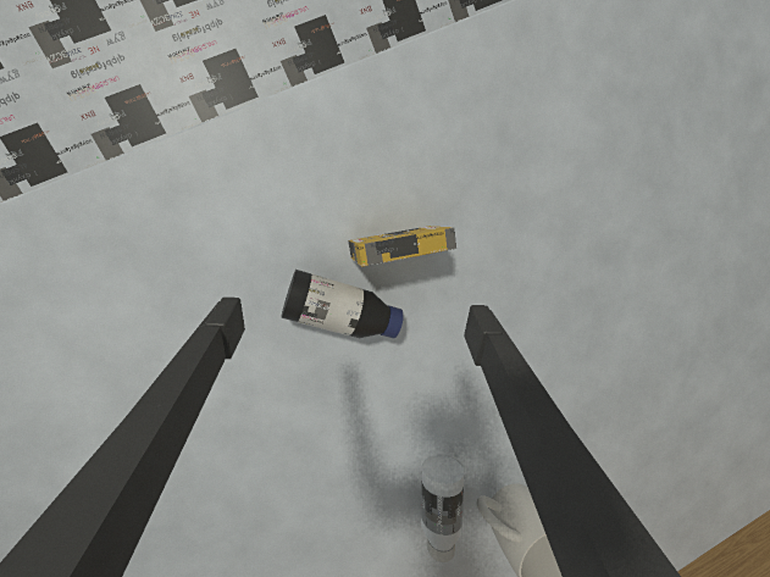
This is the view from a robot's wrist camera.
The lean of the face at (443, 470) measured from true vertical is 0°.
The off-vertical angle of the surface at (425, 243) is 90°.
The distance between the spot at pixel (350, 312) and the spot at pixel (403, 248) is 73 mm.
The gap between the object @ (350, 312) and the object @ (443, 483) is 157 mm.
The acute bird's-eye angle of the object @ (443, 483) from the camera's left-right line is 90°.
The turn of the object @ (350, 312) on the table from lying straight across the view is 19°.
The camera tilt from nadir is 18°.
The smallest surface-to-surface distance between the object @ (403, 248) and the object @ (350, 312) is 22 mm.
